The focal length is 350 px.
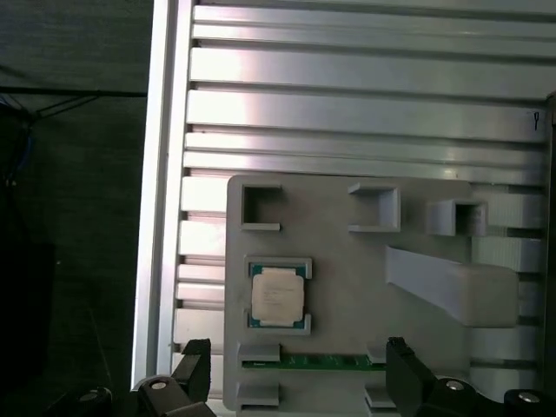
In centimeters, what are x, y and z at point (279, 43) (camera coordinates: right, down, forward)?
(0.3, -15.5, 31.7)

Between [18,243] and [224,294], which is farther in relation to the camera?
[18,243]

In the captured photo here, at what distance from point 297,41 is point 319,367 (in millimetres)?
287

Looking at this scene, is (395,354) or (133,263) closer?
(395,354)

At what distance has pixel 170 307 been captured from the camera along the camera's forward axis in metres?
0.310

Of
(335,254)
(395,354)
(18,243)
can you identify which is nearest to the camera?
(395,354)

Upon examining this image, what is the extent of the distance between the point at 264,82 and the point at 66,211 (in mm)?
1107

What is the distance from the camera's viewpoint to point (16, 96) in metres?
1.091

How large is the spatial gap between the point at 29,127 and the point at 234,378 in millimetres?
1162

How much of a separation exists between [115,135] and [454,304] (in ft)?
4.018

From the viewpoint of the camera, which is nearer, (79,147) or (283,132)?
(283,132)

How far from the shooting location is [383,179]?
309mm

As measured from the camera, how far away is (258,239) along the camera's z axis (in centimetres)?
30.5

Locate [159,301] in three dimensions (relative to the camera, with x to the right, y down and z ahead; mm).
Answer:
(-107, 82, 314)

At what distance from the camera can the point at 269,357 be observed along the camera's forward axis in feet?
0.916

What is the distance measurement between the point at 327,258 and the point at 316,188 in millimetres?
63

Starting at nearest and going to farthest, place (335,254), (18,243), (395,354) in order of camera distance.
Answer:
(395,354) < (335,254) < (18,243)

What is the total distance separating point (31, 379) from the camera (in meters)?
1.139

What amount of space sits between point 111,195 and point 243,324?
1.032 meters

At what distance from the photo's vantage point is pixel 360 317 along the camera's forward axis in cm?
30.3

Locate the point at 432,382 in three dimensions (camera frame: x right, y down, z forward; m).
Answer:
(0.049, 0.054, 0.108)

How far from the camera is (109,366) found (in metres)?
1.147

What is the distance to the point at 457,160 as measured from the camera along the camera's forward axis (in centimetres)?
31.3
